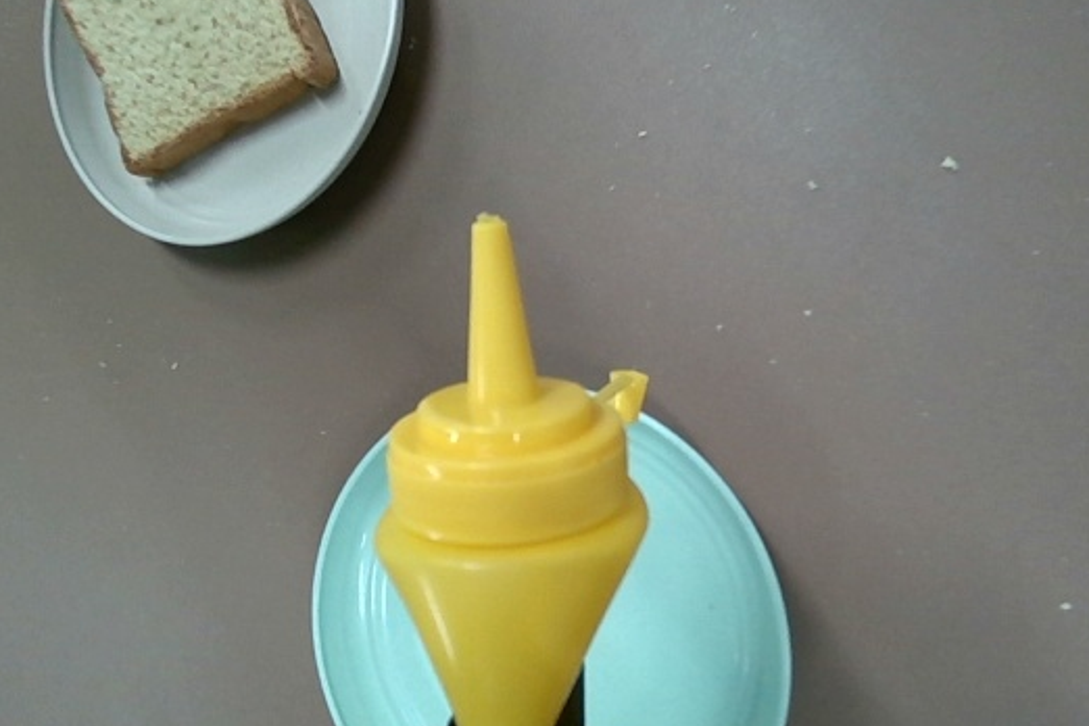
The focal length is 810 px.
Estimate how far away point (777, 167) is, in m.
0.297
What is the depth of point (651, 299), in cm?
31.4
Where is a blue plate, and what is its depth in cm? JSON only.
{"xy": [689, 664], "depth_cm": 30.7}
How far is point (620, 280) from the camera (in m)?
0.318
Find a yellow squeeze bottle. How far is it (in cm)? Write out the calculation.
Location: (512, 528)
Endpoints: (378, 531), (610, 599)
Size in the image = sqrt((610 - 378)^2 + (599 - 531)^2) = 242 px
Physical size ≈ 3.7 cm
Distance = focal length * physical size / size in the image = 810 * 3.7 / 242 = 12.4 cm
